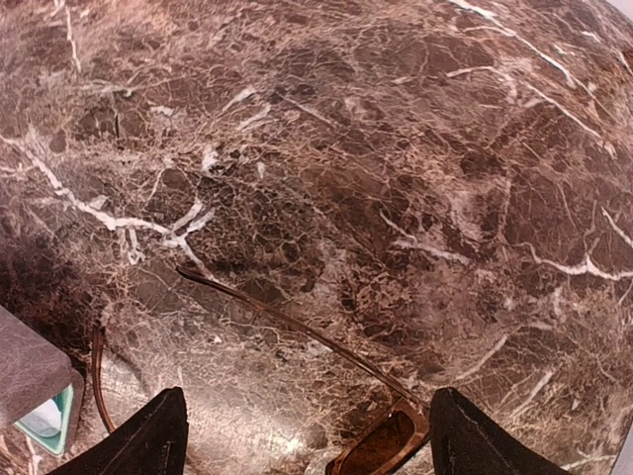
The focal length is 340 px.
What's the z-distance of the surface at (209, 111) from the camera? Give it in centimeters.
I'd estimate 18.5 cm.

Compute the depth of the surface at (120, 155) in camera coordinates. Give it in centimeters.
Roughly 18.1 cm from the viewpoint.

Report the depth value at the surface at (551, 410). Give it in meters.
The surface at (551, 410) sits about 0.174 m away.

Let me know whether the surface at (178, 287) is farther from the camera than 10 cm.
Yes

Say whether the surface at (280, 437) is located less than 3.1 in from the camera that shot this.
No

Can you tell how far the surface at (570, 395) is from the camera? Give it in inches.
It's about 6.9 in away.

